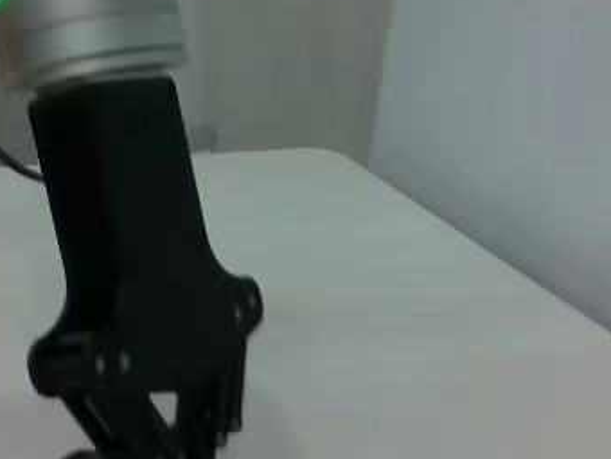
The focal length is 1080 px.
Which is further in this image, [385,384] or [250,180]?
[250,180]

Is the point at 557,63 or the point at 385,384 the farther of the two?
the point at 557,63

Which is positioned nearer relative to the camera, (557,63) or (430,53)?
(557,63)

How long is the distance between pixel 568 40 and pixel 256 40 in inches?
24.44

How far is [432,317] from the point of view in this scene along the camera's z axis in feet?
2.131

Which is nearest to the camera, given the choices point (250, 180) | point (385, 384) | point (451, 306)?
point (385, 384)

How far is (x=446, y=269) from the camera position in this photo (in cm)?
71.9

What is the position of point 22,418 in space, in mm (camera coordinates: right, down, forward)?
(-133, 88, 505)

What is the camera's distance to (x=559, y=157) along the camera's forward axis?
751mm

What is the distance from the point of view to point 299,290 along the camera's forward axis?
0.663 m

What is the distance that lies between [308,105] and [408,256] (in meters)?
0.507

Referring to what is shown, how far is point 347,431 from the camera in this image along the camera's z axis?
52.6cm

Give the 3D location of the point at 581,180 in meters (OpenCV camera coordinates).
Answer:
(0.182, -0.032, 0.735)

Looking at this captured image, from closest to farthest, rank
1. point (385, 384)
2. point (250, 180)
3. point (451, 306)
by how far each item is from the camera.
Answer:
point (385, 384) → point (451, 306) → point (250, 180)

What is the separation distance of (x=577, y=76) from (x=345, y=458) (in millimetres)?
346

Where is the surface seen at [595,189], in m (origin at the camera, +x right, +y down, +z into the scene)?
(0.189, -0.026, 0.723)

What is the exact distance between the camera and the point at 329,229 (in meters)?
0.759

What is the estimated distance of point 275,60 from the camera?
4.159 ft

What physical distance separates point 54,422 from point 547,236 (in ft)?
1.300

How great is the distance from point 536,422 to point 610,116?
240mm

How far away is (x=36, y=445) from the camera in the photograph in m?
0.486

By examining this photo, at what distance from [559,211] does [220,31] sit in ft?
2.390

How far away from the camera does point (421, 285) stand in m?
0.691
